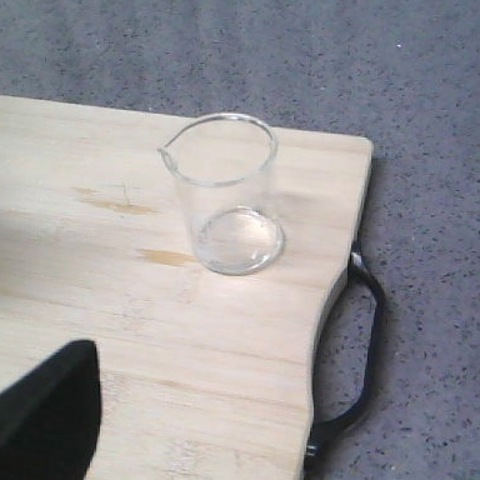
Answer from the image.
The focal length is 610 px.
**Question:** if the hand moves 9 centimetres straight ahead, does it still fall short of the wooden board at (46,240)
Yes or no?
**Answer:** Yes.

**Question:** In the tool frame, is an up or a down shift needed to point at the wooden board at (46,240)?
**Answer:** Down.

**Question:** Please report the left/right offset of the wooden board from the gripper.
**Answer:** 13.0 centimetres to the left.

